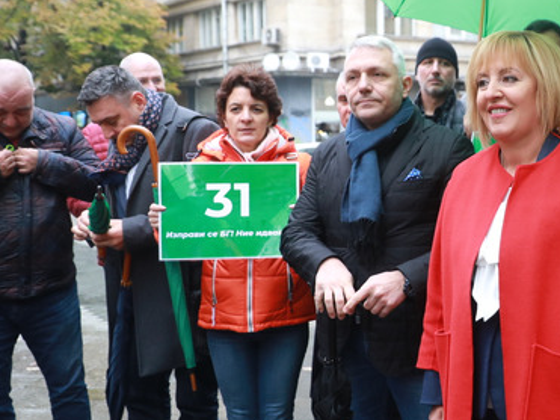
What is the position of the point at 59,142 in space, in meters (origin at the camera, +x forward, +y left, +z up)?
(4.63, 1.08, 0.34)

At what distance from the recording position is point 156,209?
384 centimetres

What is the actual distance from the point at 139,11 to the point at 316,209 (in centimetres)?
3433

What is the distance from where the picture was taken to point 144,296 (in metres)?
4.23

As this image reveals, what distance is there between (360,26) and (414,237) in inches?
1326

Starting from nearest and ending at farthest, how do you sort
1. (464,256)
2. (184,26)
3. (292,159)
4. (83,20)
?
(464,256), (292,159), (83,20), (184,26)

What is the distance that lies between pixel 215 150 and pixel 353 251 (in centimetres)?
96

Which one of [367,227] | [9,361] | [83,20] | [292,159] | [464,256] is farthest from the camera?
[83,20]

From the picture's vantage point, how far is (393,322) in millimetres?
3099

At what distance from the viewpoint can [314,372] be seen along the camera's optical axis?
3.24 meters

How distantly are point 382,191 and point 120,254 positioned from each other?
1937mm

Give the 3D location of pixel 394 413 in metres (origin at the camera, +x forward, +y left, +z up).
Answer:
(3.36, -0.45, -0.80)

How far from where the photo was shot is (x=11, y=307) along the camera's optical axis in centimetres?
446

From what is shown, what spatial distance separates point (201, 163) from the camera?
145 inches

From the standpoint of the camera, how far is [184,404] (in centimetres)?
420

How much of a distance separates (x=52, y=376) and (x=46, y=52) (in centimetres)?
3324

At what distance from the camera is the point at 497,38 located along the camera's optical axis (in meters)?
2.61

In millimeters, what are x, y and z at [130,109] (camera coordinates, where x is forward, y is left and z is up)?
(4507, 725, 505)

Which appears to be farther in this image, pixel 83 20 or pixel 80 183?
pixel 83 20

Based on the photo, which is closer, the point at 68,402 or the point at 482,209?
the point at 482,209

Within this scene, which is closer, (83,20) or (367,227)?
(367,227)

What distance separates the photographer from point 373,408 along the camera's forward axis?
3.34m

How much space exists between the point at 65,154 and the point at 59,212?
0.30m
